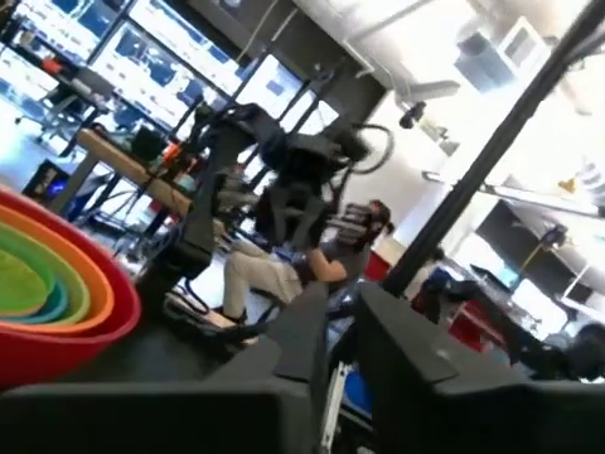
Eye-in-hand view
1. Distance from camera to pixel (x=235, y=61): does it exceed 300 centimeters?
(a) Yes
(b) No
(a)
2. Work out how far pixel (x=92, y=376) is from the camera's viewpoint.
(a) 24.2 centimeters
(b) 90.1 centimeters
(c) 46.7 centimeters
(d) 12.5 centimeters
(c)
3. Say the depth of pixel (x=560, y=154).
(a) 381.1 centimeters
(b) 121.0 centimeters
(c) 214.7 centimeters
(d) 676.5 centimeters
(a)
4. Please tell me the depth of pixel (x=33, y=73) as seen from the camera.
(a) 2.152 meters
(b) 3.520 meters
(b)
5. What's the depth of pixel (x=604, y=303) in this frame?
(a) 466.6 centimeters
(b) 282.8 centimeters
(a)
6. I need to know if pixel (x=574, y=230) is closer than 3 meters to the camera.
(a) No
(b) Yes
(a)
